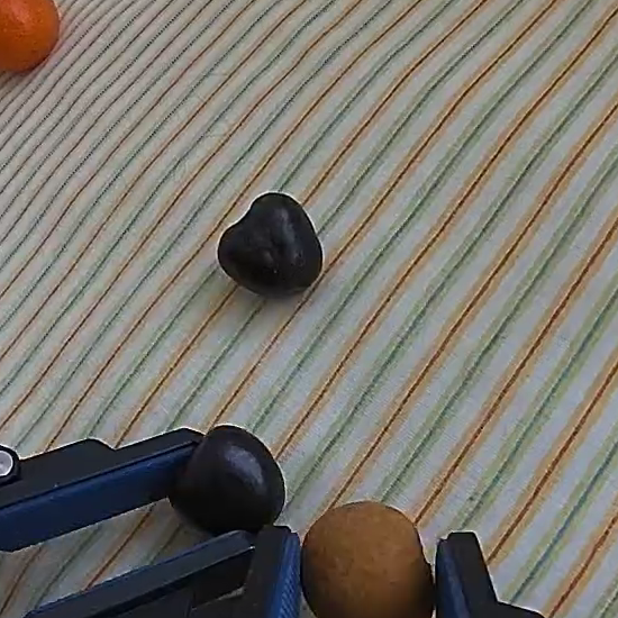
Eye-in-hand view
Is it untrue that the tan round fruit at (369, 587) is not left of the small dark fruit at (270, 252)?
No
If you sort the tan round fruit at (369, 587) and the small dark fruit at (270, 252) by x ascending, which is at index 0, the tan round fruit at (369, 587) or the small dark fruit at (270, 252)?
The small dark fruit
